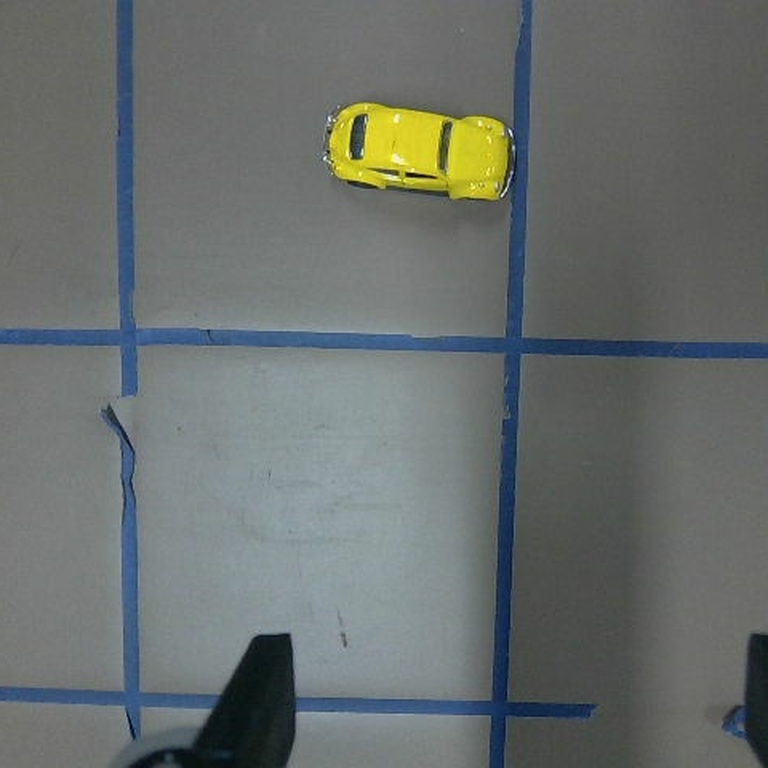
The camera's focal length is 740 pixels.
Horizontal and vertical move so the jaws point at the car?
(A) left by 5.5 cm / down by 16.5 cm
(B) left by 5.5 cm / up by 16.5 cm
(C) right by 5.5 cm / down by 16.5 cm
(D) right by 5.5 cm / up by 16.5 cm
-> (B)
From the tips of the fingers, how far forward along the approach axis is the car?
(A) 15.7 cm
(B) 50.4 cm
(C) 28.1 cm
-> (C)
